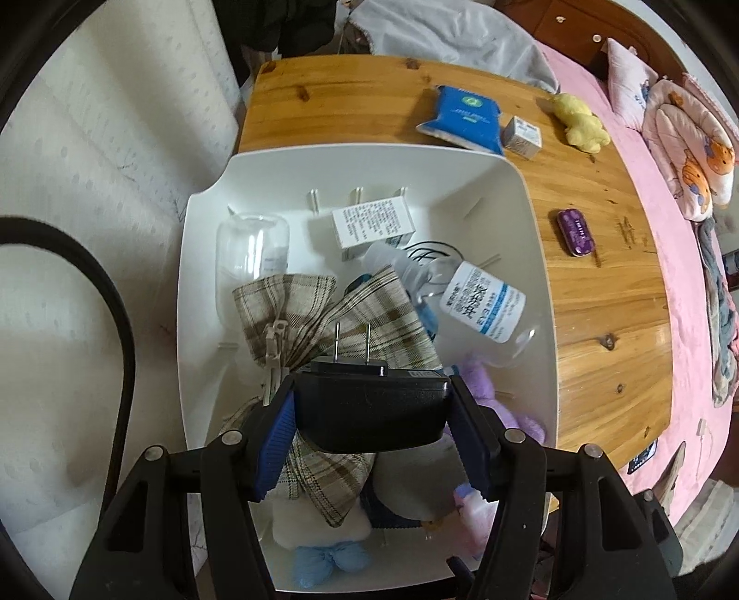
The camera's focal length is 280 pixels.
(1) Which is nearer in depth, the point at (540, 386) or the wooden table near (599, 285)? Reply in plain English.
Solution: Of the two, the point at (540, 386) and the wooden table near (599, 285), the one nearest the camera is the point at (540, 386).
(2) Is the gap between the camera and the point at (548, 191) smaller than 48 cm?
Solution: yes
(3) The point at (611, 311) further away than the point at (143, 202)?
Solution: yes
